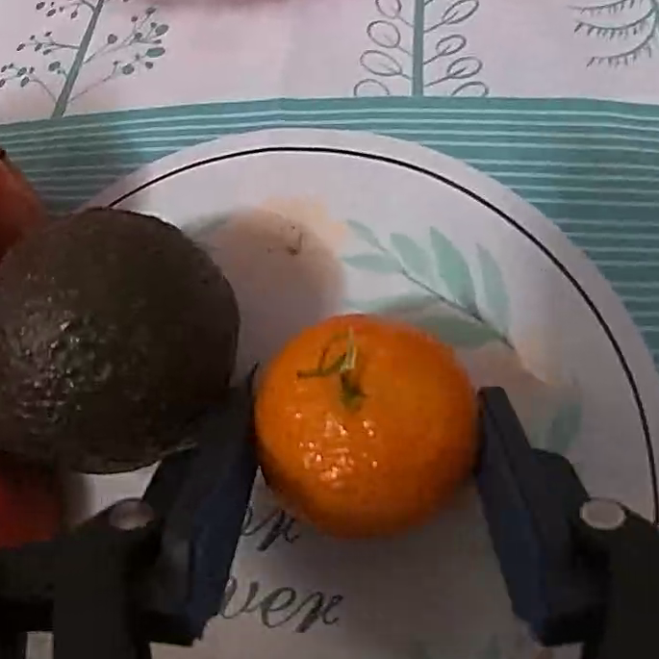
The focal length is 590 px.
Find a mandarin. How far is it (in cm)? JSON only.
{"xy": [367, 423], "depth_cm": 9.6}
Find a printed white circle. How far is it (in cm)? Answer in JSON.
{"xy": [564, 260], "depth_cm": 14.0}
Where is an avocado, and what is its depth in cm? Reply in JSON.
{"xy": [93, 335], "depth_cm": 9.4}
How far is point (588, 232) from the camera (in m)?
0.14
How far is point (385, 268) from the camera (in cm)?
14.6
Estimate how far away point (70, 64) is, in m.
0.20
